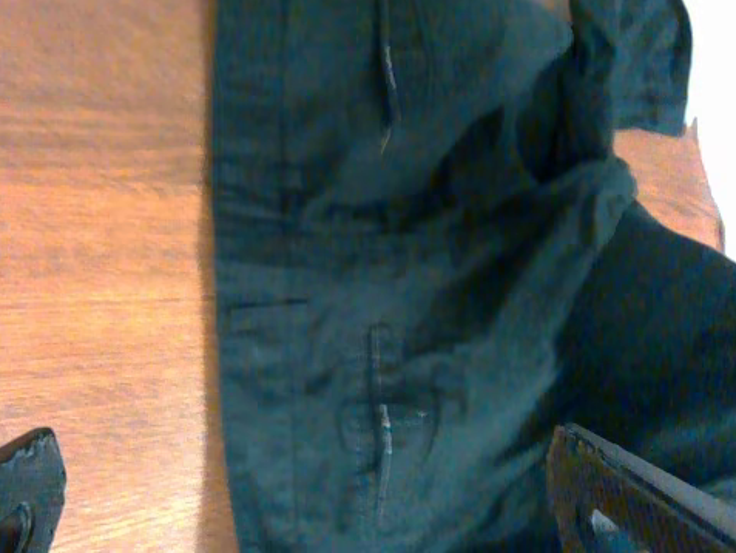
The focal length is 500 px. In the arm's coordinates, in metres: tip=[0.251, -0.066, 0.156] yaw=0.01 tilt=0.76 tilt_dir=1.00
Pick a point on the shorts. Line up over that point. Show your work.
Shorts: at (431, 306)
Going straight down, the gripper lands at: (142, 391)
Error right in the picture ~ 0.183 m
Error up in the picture ~ 0.052 m
Picture right, in the arm's axes = (cos(yaw), sin(yaw)) = (cos(0.01), sin(0.01)) = (1.000, 0.010)
Picture up, in the arm's axes = (-sin(yaw), cos(yaw)) = (-0.010, 1.000)
Move = error right * picture right + error up * picture up = 0.183 * (1.000, 0.010) + 0.052 * (-0.010, 1.000) = (0.182, 0.054) m
New position = tip + move = (0.251, -0.066) + (0.182, 0.054) = (0.433, -0.012) m
Distance to move = sqrt(0.182**2 + 0.054**2) = 0.190 m
Already lined up (within 0.02 m)? 0.190 >= 0.02, so no
